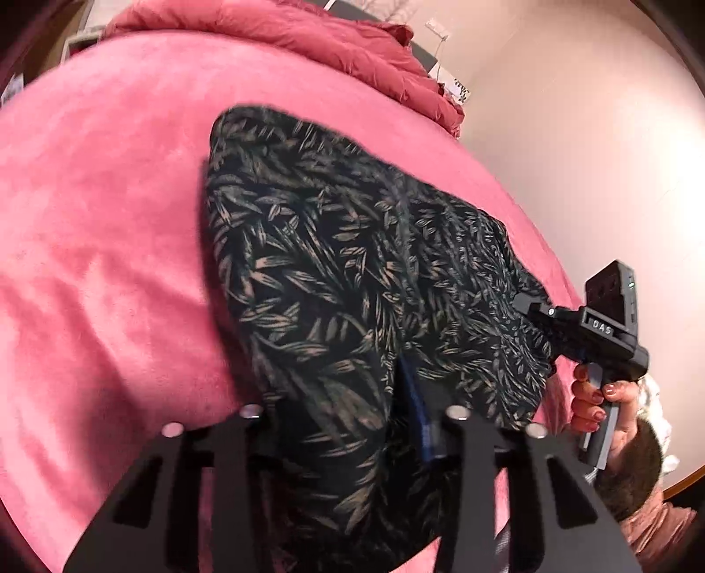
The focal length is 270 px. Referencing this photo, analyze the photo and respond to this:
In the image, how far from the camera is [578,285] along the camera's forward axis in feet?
3.672

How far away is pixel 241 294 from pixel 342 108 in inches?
16.97

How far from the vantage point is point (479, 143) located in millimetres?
1719

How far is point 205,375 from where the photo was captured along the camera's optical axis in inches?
3.89

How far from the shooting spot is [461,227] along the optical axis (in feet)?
0.740

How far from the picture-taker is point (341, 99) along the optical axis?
0.422 meters

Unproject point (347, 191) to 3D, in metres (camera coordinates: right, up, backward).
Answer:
(-0.003, 0.060, -0.146)

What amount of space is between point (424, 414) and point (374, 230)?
95mm

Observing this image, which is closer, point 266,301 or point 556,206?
point 266,301

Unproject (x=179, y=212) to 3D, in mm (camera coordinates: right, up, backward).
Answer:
(-98, 48, -125)

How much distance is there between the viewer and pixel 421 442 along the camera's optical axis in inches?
2.73

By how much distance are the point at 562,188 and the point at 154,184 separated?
6.078ft

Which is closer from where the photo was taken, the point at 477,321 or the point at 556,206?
the point at 477,321

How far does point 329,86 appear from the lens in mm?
463

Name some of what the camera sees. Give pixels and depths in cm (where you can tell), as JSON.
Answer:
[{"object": "partly folded leaf-print pants", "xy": [343, 273], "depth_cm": 11.3}, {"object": "pink bedspread", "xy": [87, 265]}]

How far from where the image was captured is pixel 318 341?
89 millimetres

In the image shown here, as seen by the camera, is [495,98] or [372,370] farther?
[495,98]

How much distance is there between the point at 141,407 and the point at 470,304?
0.196 m
